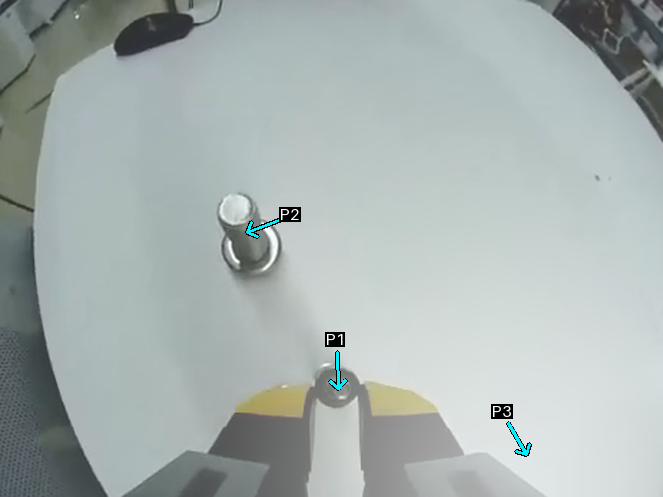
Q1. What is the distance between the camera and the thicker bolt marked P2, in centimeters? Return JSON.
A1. {"value_cm": 14.0}

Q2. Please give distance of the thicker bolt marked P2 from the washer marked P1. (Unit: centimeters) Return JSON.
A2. {"value_cm": 8.3}

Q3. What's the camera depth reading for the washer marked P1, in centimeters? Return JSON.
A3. {"value_cm": 12.1}

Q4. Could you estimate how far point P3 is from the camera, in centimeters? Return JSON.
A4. {"value_cm": 15.7}

